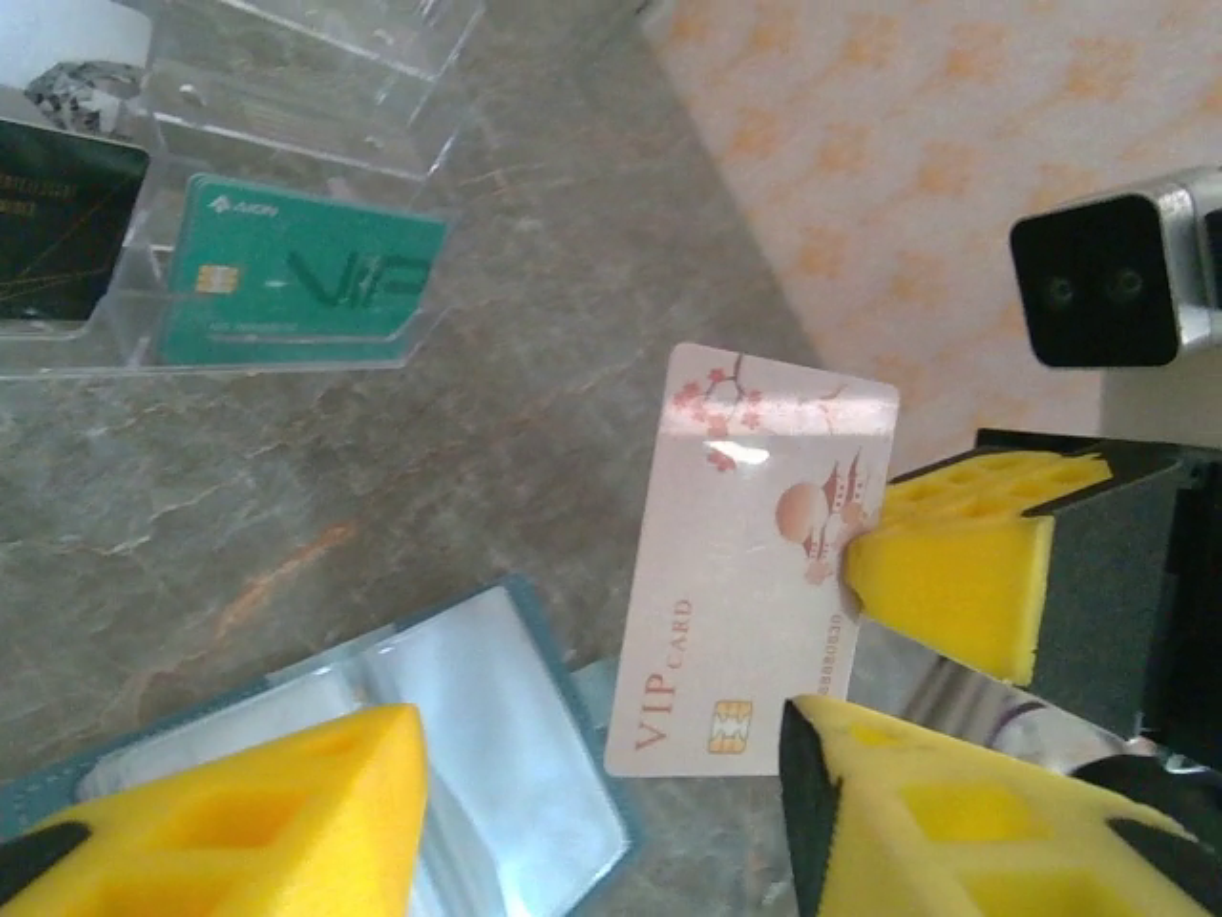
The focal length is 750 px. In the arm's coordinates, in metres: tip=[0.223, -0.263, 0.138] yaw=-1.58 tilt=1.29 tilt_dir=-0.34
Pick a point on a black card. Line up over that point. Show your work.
Black card: pixel (60, 191)
Spot straight below the gripper: (181, 880)
Error right in the picture ≈ -0.088 m
Error up in the picture ≈ 0.121 m
Picture right, in the arm's axes = (cos(yaw), sin(yaw)) = (cos(-1.58), sin(-1.58)) = (-0.009, -1.000)
Picture up, in the arm's axes = (-sin(yaw), cos(yaw)) = (1.000, -0.009)
Move = error right × picture right + error up × picture up = -0.088 × (-0.009, -1.000) + 0.121 × (1.000, -0.009) = (0.122, 0.087) m
Target = tip + move = (0.223, -0.263) + (0.122, 0.087) = (0.345, -0.176) m
Distance to move = √(0.122² + 0.087²) = 0.150 m
Already lined up (within 0.02 m)? 0.150 ≥ 0.02, so no
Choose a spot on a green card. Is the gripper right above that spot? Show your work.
Green card: pixel (296, 276)
Spot straight below the gripper: (181, 880)
Error right in the picture ≈ -0.033 m, after correcting for the viewing angle (in raw pixels, the point is right of the landing spot)
Error up in the picture ≈ 0.152 m
Picture right, in the arm's axes = (cos(yaw), sin(yaw)) = (cos(-1.58), sin(-1.58)) = (-0.009, -1.000)
Picture up, in the arm's axes = (-sin(yaw), cos(yaw)) = (1.000, -0.009)
Move = error right × picture right + error up × picture up = -0.033 × (-0.009, -1.000) + 0.152 × (1.000, -0.009) = (0.152, 0.032) m
Target = tip + move = (0.223, -0.263) + (0.152, 0.032) = (0.375, -0.231) m
Distance to move = √(0.152² + 0.032²) = 0.155 m
Lined up (within 0.02 m)? 0.155 ≥ 0.02, so no
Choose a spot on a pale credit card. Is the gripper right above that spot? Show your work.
Pale credit card: pixel (757, 553)
Spot straight below the gripper: (181, 880)
Error right in the picture ≈ 0.046 m
Error up in the picture ≈ 0.049 m
Picture right, in the arm's axes = (cos(yaw), sin(yaw)) = (cos(-1.58), sin(-1.58)) = (-0.009, -1.000)
Picture up, in the arm's axes = (-sin(yaw), cos(yaw)) = (1.000, -0.009)
Move = error right × picture right + error up × picture up = 0.046 × (-0.009, -1.000) + 0.049 × (1.000, -0.009) = (0.049, -0.046) m
Target = tip + move = (0.223, -0.263) + (0.049, -0.046) = (0.272, -0.309) m
Distance to move = √(0.049² + (-0.046)²) = 0.067 m
Lined up (within 0.02 m)? 0.067 ≥ 0.02, so no
